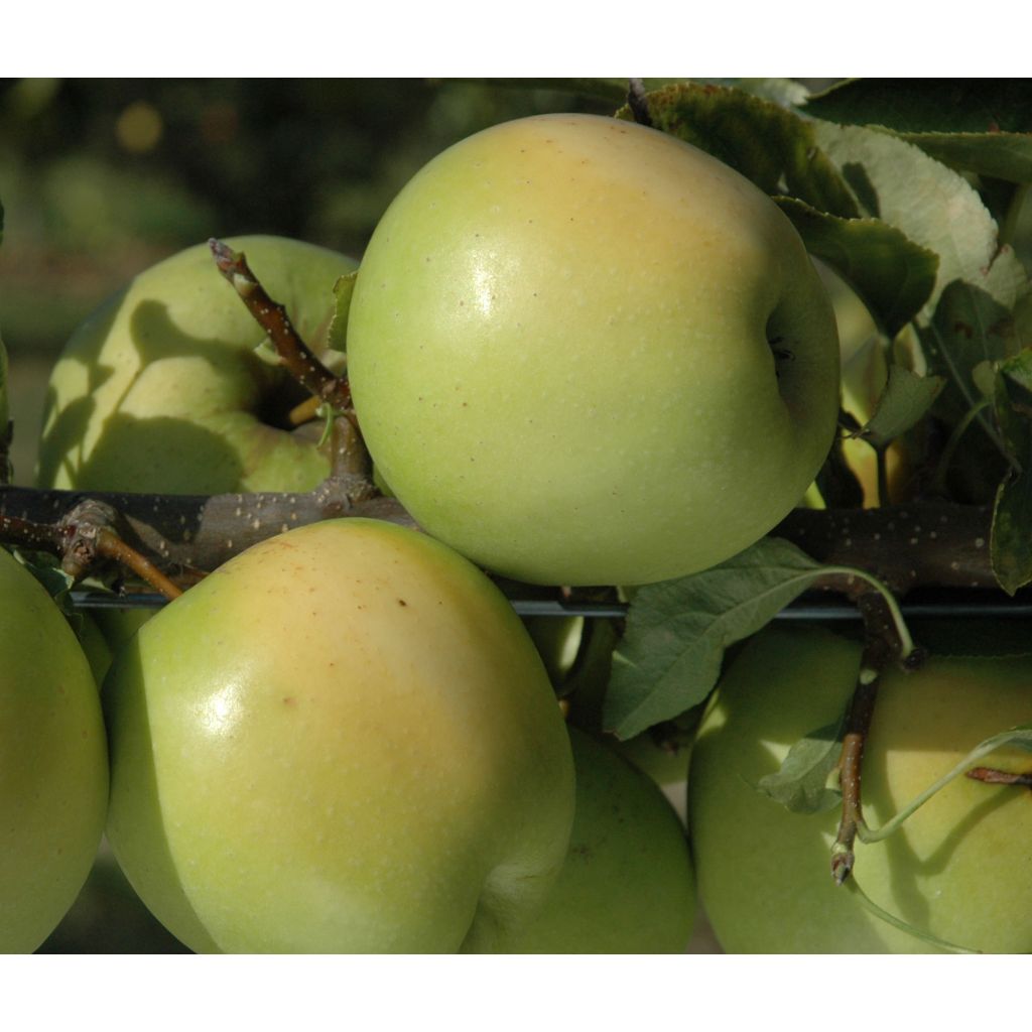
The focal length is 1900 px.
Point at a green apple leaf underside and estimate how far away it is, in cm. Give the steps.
Location: (707, 628)
Endpoints: (606, 692), (857, 568)
Size in the image = √((857 - 606)² + (692 - 568)²) = 280 px
Real size ≈ 4.7 cm
Depth = focal length · real size / size in the image = 1900 · 4.7 / 280 = 31.9 cm
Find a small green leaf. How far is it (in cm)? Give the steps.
Location: (751, 140)
Endpoints: (654, 91), (855, 203)
Size in the image = √((855 - 654)² + (203 - 91)²) = 230 px
Real size ≈ 4.0 cm
Depth = focal length · real size / size in the image = 1900 · 4.0 / 230 = 33.0 cm
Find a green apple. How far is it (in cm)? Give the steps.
Location: (592, 354)
Endpoints: (369, 247), (818, 466)
Size in the image = √((818 - 369)² + (466 - 247)²) = 500 px
Real size ≈ 7.7 cm
Depth = focal length · real size / size in the image = 1900 · 7.7 / 500 = 29.3 cm
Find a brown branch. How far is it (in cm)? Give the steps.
Location: (861, 722)
Endpoints: (835, 883), (884, 598)
Size in the image = √((884 - 835)² + (883 - 598)²) = 289 px
Real size ≈ 4.9 cm
Depth = focal length · real size / size in the image = 1900 · 4.9 / 289 = 32.2 cm
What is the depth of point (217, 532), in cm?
32.2
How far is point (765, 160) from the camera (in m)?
0.338
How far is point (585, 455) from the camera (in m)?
0.286
